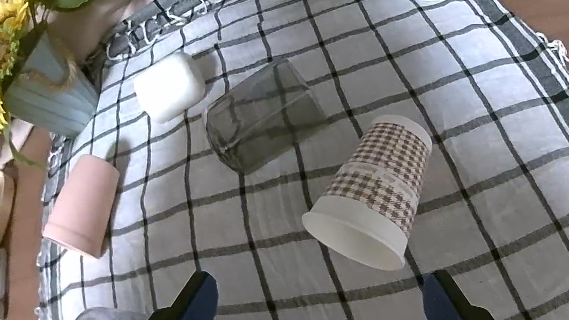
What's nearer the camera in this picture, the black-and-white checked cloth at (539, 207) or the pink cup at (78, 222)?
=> The black-and-white checked cloth is closer.
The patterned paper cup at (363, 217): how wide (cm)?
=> Around 5.5 centimeters, I'd say.
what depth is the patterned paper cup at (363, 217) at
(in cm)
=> About 18.1 centimeters from the camera.
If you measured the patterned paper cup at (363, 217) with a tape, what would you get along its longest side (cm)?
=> close to 10.4 centimeters
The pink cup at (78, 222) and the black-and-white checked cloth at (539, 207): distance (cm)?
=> About 42.1 centimeters apart.
